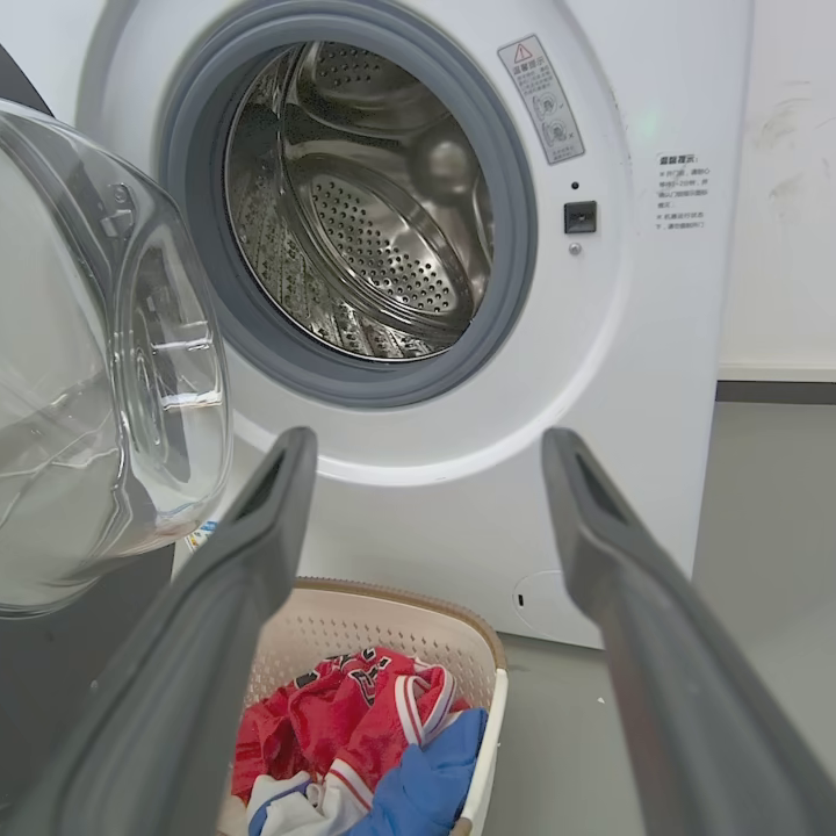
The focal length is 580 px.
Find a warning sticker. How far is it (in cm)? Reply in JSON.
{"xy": [540, 100], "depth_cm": 38.0}
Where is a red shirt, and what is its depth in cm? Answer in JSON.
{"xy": [353, 707], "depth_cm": 52.5}
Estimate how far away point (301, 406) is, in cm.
59.3
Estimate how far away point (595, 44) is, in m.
0.339
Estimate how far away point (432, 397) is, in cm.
53.4
